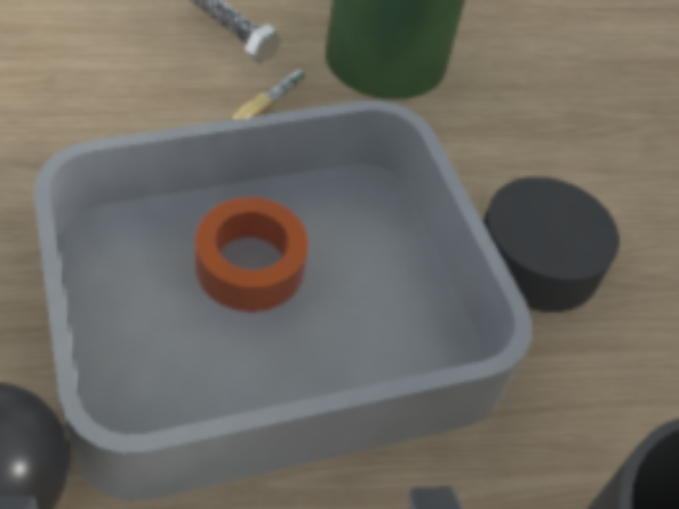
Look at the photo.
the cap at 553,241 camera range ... 16.3 in
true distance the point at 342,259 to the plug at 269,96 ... 4.2 in
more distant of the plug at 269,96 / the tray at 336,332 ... the plug
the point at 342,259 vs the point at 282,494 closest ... the point at 282,494
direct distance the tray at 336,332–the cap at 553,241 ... 4.1 in
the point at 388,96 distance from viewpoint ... 19.5 in
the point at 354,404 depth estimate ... 13.3 in
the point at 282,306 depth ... 15.9 in
